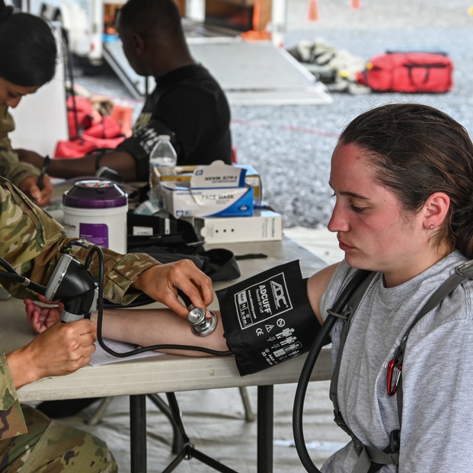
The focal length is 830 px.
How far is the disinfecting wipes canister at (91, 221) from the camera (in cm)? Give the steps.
Endpoints: (98, 179), (98, 246)
Physical span ≈ 15.0 cm
Span in the image = 246 − 179 = 67 px
Distance from the camera = focal length × physical span / span in the image = 830 × 15.0 / 67 = 185.8 cm
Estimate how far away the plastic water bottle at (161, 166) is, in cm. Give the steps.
Endpoints: (161, 135), (161, 208)
Physical span ≈ 25.3 cm
Span in the image = 208 − 135 = 73 px
Distance from the camera = focal length × physical span / span in the image = 830 × 25.3 / 73 = 287.7 cm
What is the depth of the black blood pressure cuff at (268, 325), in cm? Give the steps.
Endpoints: (223, 336), (309, 301)
Physical span ≈ 16.8 cm
Span in the image = √((309 − 223)² + (336 − 301)²) = 93 px
Distance from the camera = focal length × physical span / span in the image = 830 × 16.8 / 93 = 149.9 cm
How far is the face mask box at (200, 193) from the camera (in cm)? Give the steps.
Endpoints: (160, 190), (254, 187)
Physical span ≈ 24.9 cm
Span in the image = √((254 − 160)² + (190 − 187)²) = 94 px
Distance from the camera = focal length × physical span / span in the image = 830 × 24.9 / 94 = 219.9 cm
